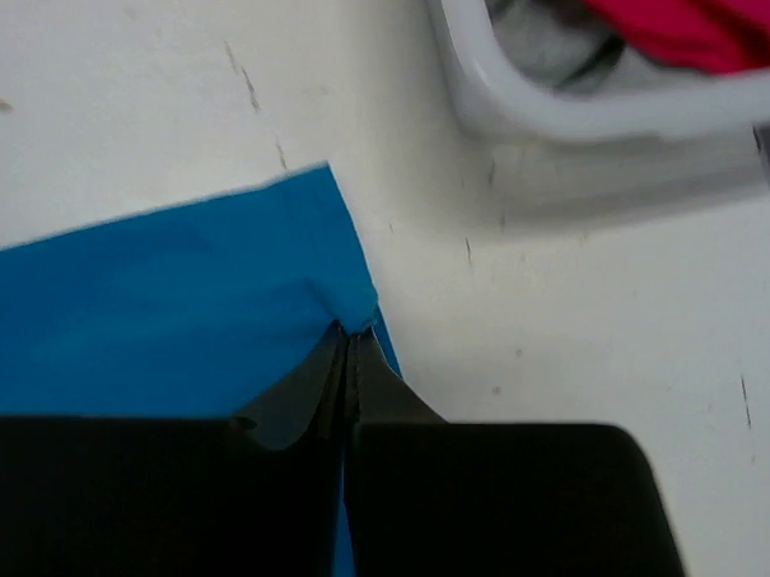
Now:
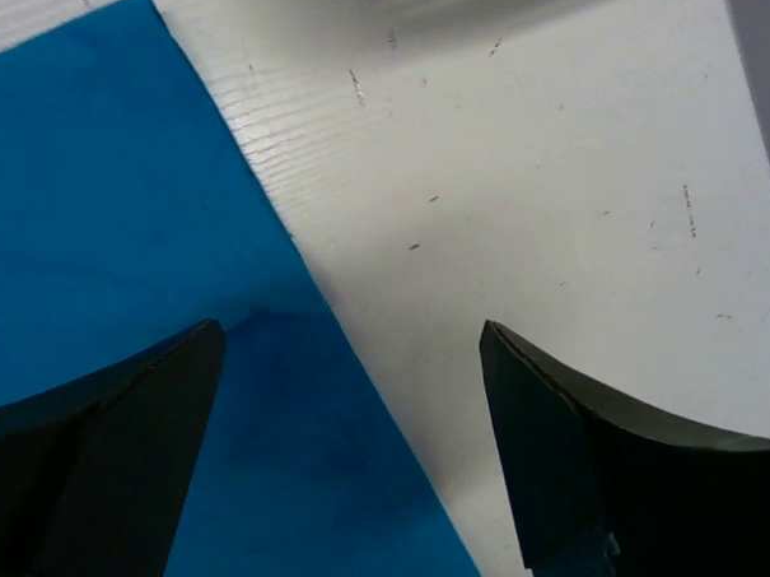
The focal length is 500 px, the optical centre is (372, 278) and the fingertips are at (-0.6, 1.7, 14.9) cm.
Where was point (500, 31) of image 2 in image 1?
[591, 227]
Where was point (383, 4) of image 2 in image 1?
[500, 195]
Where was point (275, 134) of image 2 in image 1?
[400, 278]
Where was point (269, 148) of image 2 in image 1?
[393, 289]
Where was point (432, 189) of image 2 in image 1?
[515, 344]
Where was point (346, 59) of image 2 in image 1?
[464, 232]
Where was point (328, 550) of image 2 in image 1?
out of view
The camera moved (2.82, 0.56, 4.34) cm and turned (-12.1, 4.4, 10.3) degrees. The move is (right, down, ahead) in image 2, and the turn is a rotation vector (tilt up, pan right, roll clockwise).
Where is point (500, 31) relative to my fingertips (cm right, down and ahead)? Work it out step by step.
Same point in image 1: (591, 227)
Lens distortion: small
With the camera's turn undone = (591, 227) rotated by (12.1, -4.4, -10.3) degrees = (535, 83)
Parallax in y = 83 − 31 = 52 px
Pixels from centre = 83 − 278 = -195 px
Depth = (focal length × move down − pixels from centre × move ahead) ÷ parallax = (500 × 0.56 − (-195) × 4.34) ÷ 52 = (280 − (-846.3)) ÷ 52 = 1126.3 ÷ 52 = 21.7 cm
Right of the camera ≈ 5.6 cm
Down from the camera ≈ -10.9 cm
Offset = (right, down, depth) − fingertips = (5.6, -10.9, 21.7) − (-0.6, 1.7, 14.9) = (6.2, -12.6, 6.8) cm
Between the fingers? no
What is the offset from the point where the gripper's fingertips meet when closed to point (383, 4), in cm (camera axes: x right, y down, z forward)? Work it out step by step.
Same point in image 1: (500, 195)
Lens distortion: small
With the camera's turn undone = (500, 195) rotated by (12.1, -4.4, -10.3) degrees = (439, 64)
Parallax in y = 64 − 4 = 60 px
Pixels from centre = 64 − 278 = -214 px
Depth = (focal length × move down − pixels from centre × move ahead) ÷ parallax = (500 × 0.56 − (-214) × 4.34) ÷ 60 = (280 − (-928.76)) ÷ 60 = 1208.76 ÷ 60 = 20.1 cm
Right of the camera = (x − centre x) × depth ÷ focal length = (383 − 372) × 20.1 ÷ 500 = 0.4 cm
Down from the camera = (y − centre y) × depth ÷ focal length = (4 − 278) × 20.1 ÷ 500 = -11.0 cm
Offset = (right, down, depth) − fingertips = (0.4, -11.0, 20.1) − (-0.6, 1.7, 14.9) = (1.0, -12.7, 5.2) cm
Between the fingers? no
